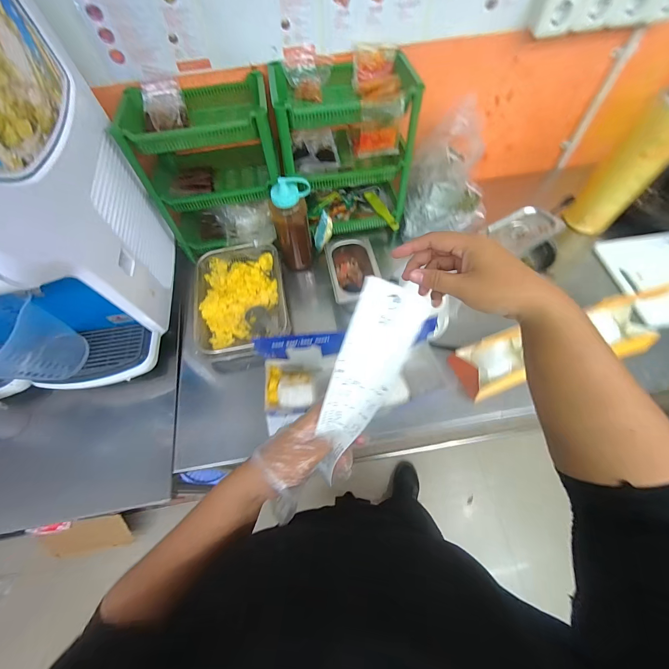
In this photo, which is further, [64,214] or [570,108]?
[570,108]

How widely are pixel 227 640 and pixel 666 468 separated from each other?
50.4 cm

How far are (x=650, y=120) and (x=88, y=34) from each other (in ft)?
3.616

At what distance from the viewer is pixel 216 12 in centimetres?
59.1

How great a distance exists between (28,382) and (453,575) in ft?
2.855

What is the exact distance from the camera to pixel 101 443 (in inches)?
36.63

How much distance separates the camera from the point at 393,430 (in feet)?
2.273

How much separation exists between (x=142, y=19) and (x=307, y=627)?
1.046 m

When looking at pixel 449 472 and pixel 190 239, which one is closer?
pixel 190 239

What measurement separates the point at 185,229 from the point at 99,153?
0.314 meters

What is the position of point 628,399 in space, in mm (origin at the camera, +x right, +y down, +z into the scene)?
(258, 57, 277)

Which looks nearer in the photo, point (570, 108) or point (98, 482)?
point (570, 108)

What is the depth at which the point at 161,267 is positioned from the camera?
2.453ft

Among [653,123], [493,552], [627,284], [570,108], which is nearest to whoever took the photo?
[653,123]

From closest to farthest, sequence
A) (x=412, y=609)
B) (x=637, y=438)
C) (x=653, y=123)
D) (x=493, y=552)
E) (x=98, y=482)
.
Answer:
(x=637, y=438) < (x=412, y=609) < (x=653, y=123) < (x=98, y=482) < (x=493, y=552)

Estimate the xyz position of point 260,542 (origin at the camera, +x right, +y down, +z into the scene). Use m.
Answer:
(-0.105, 0.295, 0.448)

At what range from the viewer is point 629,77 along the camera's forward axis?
2.609 feet

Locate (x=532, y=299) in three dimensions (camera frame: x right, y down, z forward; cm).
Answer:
(18.7, -3.3, 29.8)

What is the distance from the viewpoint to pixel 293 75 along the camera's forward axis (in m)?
0.687

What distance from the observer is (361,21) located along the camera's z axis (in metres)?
0.636

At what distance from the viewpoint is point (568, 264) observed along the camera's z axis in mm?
874

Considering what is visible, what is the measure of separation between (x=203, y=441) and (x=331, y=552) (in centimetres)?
70.6

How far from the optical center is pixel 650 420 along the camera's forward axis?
0.276m
